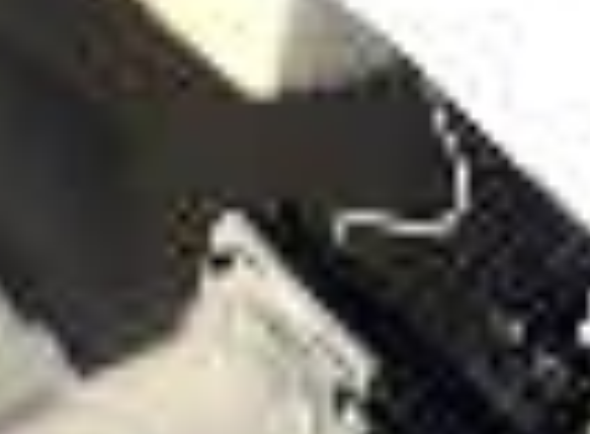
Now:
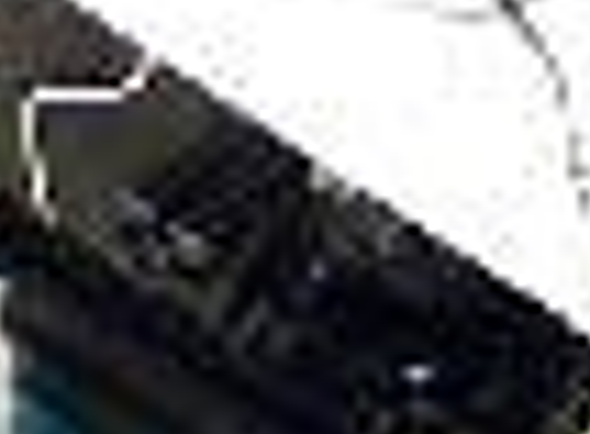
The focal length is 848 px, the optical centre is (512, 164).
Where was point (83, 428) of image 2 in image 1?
out of view
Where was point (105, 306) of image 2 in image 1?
[457, 403]
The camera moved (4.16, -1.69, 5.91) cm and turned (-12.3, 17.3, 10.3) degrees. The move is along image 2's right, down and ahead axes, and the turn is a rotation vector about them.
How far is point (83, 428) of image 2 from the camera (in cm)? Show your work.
Match in image 1: out of view, so can't triangulate
Estimated depth ≈ 38.4 cm
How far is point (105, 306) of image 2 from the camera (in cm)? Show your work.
Match in image 1: (457, 403)
Lens distortion: too large to triangulate
Estimated depth ≈ 35.5 cm
